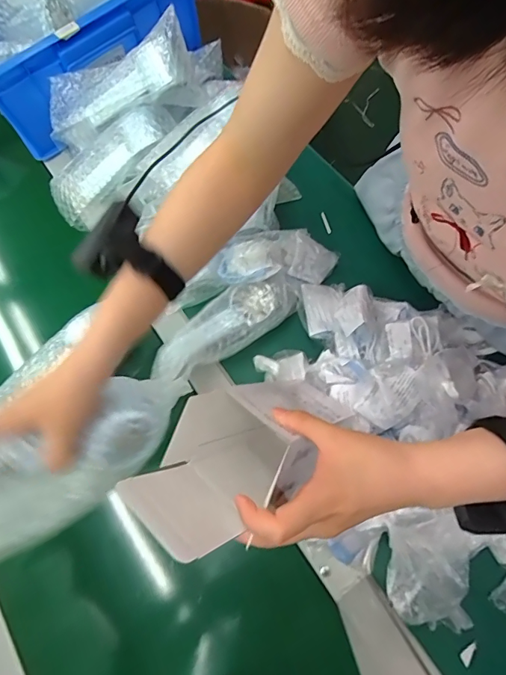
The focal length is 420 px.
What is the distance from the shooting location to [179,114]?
55.9 centimetres

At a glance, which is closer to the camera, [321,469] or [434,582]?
[321,469]

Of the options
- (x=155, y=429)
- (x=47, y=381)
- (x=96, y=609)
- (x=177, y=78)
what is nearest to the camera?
(x=47, y=381)

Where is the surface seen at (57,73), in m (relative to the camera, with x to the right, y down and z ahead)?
(-0.266, -0.358, 0.514)

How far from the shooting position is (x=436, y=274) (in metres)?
0.429

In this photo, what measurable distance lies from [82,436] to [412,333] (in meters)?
0.336

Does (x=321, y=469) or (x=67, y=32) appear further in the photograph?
(x=67, y=32)

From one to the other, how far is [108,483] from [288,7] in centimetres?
36.2

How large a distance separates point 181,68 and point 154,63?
0.111 ft

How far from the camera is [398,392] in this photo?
445 mm

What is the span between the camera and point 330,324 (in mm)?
488

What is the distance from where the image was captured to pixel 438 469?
29.9cm

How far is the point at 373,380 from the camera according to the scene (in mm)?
447

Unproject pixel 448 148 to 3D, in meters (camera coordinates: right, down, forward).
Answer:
(0.104, -0.102, 0.219)

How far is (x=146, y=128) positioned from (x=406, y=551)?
53.0 centimetres

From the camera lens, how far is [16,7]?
58.4cm

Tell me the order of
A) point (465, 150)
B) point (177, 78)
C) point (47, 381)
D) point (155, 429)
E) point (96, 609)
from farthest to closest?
1. point (96, 609)
2. point (177, 78)
3. point (155, 429)
4. point (47, 381)
5. point (465, 150)

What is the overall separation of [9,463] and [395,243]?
43.6cm

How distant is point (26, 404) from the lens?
0.327 meters

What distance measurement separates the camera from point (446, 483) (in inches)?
11.94

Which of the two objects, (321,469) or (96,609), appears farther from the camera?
(96,609)

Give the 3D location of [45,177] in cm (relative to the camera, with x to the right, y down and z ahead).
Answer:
(-38.9, -30.0, 73.1)

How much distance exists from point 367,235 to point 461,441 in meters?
0.326
